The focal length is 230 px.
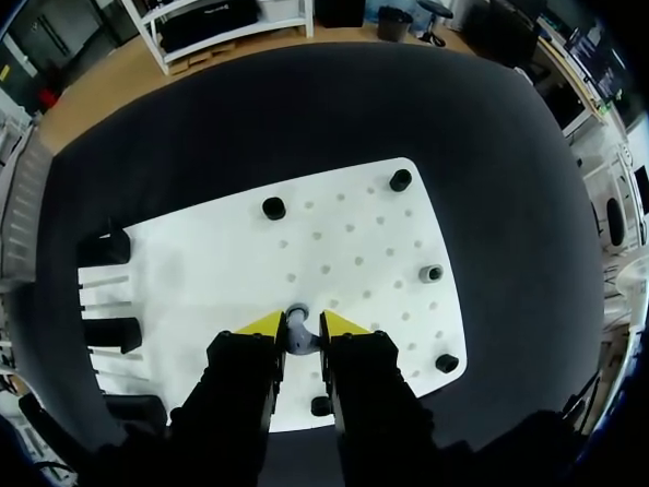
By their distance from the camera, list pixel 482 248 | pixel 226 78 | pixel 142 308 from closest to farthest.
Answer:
1. pixel 142 308
2. pixel 482 248
3. pixel 226 78

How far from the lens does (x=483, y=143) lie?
16.4cm

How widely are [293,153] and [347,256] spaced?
0.266ft

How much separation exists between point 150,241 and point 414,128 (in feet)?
0.722

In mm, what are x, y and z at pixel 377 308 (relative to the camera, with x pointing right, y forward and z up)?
(31, 128, -38)

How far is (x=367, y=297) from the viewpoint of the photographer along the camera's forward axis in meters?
0.129

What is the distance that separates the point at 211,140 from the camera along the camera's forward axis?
154mm

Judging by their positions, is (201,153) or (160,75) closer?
(201,153)

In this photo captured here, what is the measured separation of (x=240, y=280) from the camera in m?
0.128

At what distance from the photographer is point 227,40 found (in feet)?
3.657

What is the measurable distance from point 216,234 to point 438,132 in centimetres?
18.8

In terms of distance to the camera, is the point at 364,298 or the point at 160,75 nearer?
the point at 364,298

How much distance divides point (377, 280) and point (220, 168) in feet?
0.430

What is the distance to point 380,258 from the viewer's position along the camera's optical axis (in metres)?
0.134

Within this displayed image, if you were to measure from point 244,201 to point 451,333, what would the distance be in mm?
159

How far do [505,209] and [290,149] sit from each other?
0.603 ft

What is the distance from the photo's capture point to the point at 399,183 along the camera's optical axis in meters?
0.135

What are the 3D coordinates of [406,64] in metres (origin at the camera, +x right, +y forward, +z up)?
(0.092, 0.181, 0.189)

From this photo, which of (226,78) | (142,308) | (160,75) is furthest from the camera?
(160,75)

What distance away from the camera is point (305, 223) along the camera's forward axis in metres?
0.136

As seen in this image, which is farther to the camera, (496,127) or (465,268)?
(496,127)

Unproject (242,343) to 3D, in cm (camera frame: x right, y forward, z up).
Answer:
(-3.1, 8.0, -3.9)

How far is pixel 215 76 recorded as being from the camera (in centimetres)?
17.1
